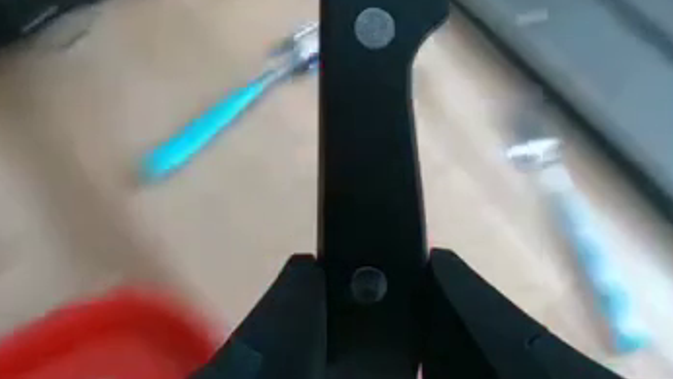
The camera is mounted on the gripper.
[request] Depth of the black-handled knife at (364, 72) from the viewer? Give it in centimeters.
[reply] 9.8
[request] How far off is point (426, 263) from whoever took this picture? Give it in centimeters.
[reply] 9.8
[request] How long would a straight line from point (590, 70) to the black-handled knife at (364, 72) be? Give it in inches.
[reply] 73.2
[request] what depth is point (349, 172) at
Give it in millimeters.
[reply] 100
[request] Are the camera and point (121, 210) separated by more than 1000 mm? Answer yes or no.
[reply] No
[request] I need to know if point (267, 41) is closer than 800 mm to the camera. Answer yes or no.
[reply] Yes
